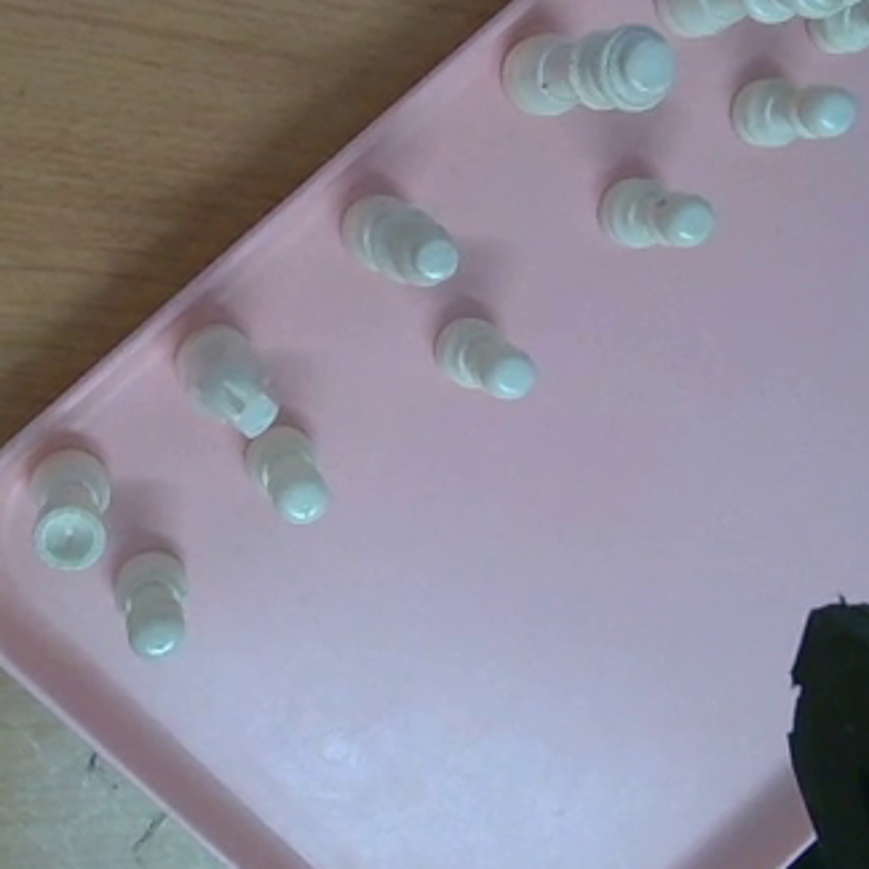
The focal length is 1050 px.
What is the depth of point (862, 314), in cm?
26.4
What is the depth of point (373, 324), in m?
0.235
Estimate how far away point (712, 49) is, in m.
0.243
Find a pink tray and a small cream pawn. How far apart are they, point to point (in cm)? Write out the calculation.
Pink tray: pixel (485, 696), depth: about 25.7 cm
Small cream pawn: pixel (776, 113), depth: about 23.7 cm
Difference across the image: about 15.4 cm
Depth difference = 25.7 - 23.7 = 2.0 cm
Straight-line distance = sqrt(difference across the image^2 + depth difference^2) = sqrt(15.4^2 + 2.0^2) = 15.5 cm
